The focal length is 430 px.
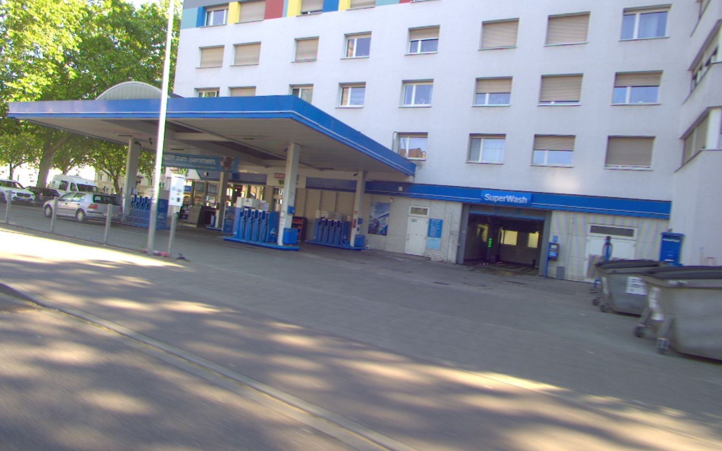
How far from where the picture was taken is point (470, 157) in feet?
72.5

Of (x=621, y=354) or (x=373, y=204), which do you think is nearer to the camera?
(x=621, y=354)

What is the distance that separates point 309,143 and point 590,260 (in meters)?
13.6

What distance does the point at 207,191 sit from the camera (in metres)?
30.3

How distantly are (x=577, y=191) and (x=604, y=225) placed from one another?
75.6 inches

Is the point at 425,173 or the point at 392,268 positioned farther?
the point at 425,173

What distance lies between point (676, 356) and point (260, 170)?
2500 cm

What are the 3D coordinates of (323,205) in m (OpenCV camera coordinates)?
(-2.24, -1.16, 25.82)

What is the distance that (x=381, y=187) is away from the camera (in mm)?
23927

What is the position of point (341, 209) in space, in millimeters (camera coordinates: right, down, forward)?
(-1111, -912, 25237)

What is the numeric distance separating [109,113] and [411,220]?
569 inches

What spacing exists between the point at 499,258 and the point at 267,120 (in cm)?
1955

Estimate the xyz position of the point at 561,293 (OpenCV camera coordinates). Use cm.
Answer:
(692, 227, 1435)

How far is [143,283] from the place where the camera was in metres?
7.58

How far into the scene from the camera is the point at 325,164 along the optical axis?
76.3ft

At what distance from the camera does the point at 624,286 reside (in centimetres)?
1051

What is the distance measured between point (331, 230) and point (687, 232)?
1645cm

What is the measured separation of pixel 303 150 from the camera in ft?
63.8

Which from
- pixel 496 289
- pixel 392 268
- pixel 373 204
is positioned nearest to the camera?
pixel 496 289

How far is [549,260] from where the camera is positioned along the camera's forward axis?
1963 cm

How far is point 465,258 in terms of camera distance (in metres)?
25.0

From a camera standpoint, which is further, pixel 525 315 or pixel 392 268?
pixel 392 268

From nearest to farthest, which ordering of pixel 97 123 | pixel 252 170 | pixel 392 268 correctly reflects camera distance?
pixel 392 268 → pixel 97 123 → pixel 252 170
